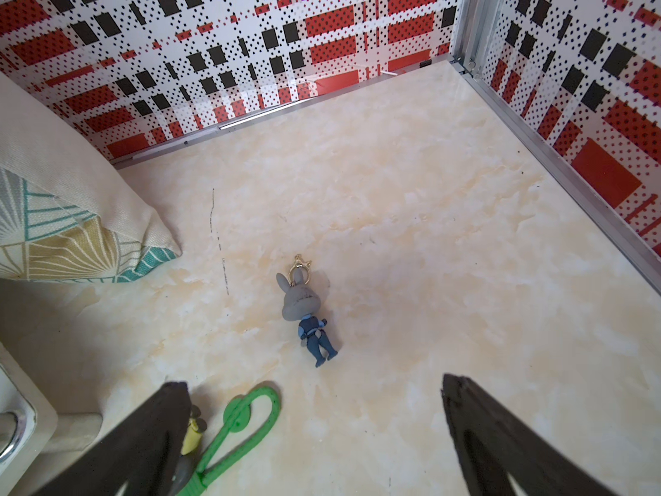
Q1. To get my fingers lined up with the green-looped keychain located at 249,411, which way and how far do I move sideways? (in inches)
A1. Should be 2.1in left.

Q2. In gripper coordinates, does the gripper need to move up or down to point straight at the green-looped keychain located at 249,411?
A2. Move the gripper down.

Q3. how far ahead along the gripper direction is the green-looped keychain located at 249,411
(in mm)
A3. That'd be 83mm.

